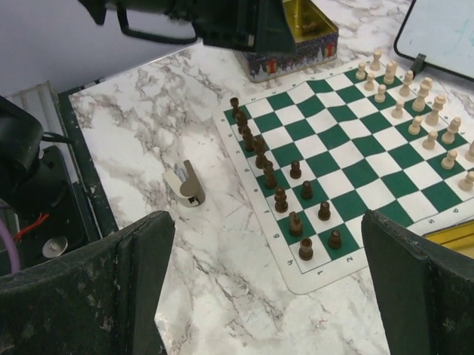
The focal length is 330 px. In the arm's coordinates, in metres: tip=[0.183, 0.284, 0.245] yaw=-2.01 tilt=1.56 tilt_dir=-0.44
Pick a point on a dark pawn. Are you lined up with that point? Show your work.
Dark pawn: pixel (295, 173)
Going straight down, the gripper lands at: (285, 340)
Offset right in the picture: about 0.018 m
Offset up in the picture: about 0.202 m
Picture right, in the arm's axes = (cos(yaw), sin(yaw)) = (cos(-2.01), sin(-2.01)) = (-0.425, -0.905)
Picture up, in the arm's axes = (-sin(yaw), cos(yaw)) = (0.905, -0.425)
Move = offset right * picture right + offset up * picture up = 0.018 * (-0.425, -0.905) + 0.202 * (0.905, -0.425) = (0.175, -0.102) m
New position = tip + move = (0.183, 0.284) + (0.175, -0.102) = (0.358, 0.182) m
Length of the move = sqrt(0.175^2 + (-0.102)^2) = 0.203 m
Lined up (within 0.02 m)? 0.203 >= 0.02, so no
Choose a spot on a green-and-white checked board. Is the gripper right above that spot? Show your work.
Green-and-white checked board: pixel (323, 124)
Going straight down, the gripper lands at: (285, 340)
Offset right in the picture: about 0.065 m
Offset up in the picture: about 0.297 m
Picture right, in the arm's axes = (cos(yaw), sin(yaw)) = (cos(-2.01), sin(-2.01)) = (-0.425, -0.905)
Picture up, in the arm's axes = (-sin(yaw), cos(yaw)) = (0.905, -0.425)
Move = offset right * picture right + offset up * picture up = 0.065 * (-0.425, -0.905) + 0.297 * (0.905, -0.425) = (0.241, -0.185) m
New position = tip + move = (0.183, 0.284) + (0.241, -0.185) = (0.424, 0.099) m
Length of the move = sqrt(0.241^2 + (-0.185)^2) = 0.304 m
Lined up (within 0.02 m)? 0.304 >= 0.02, so no
